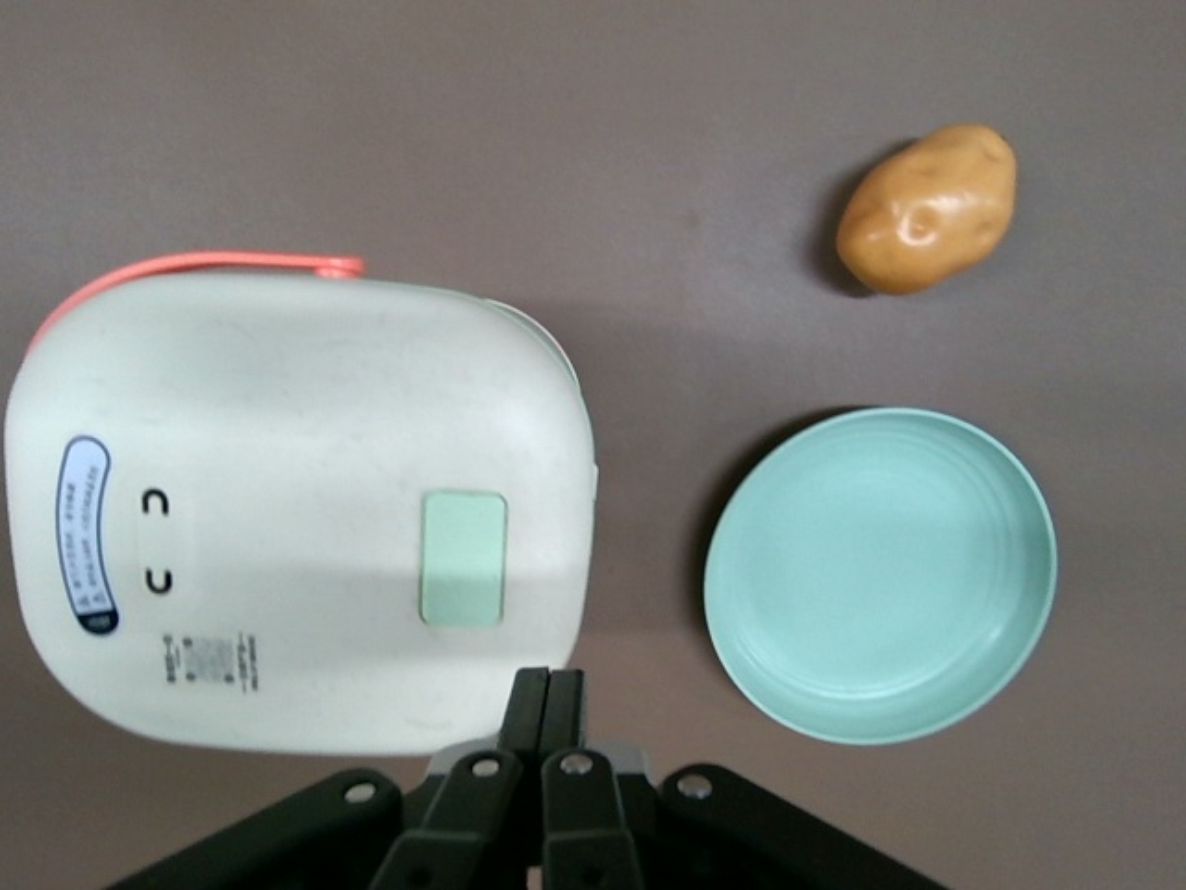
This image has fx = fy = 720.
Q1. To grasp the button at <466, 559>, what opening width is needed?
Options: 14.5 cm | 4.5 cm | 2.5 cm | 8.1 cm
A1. 2.5 cm

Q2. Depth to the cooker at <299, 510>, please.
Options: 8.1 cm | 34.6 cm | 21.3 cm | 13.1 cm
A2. 21.3 cm

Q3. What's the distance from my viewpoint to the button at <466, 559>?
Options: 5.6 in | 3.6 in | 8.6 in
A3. 8.6 in

